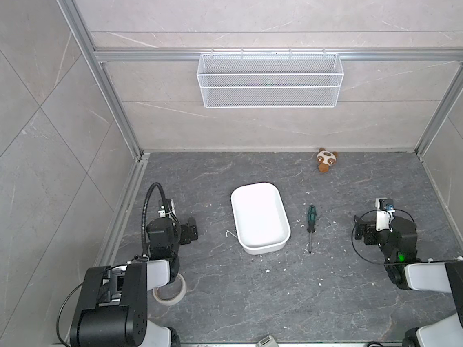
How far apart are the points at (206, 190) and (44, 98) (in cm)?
54.6
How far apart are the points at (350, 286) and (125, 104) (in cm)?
99.1
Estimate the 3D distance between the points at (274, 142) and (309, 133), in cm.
15.1
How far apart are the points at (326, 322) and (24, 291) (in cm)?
75.6
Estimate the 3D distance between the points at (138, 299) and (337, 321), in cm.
56.9
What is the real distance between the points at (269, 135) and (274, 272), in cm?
54.7
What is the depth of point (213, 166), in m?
1.178
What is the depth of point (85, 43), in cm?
88.1
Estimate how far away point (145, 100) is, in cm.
108.3
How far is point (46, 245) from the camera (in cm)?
76.9
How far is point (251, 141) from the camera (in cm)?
122.8
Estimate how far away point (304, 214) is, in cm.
103.7
